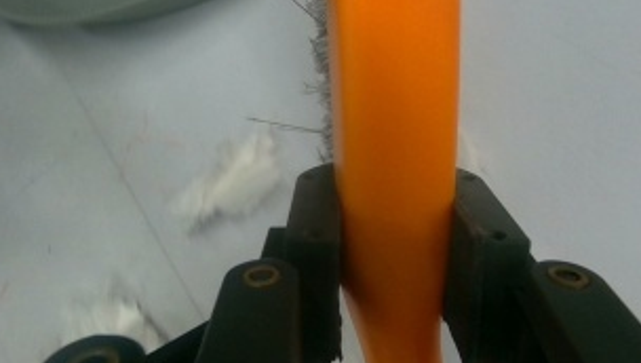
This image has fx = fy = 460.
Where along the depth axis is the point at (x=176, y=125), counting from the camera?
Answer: 221 mm
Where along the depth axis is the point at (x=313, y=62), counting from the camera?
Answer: 206 mm
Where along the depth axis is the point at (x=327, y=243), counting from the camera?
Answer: 76 mm
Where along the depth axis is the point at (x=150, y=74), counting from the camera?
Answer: 231 mm
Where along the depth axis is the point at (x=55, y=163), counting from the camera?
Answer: 238 mm
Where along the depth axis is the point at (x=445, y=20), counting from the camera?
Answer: 79 mm
